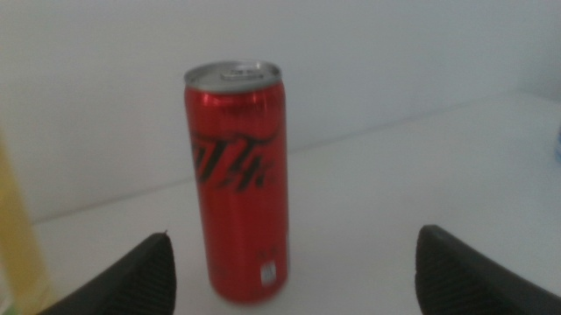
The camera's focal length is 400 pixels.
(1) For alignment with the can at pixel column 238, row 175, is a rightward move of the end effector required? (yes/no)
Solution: No
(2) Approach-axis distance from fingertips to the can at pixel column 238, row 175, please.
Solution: About 9 cm
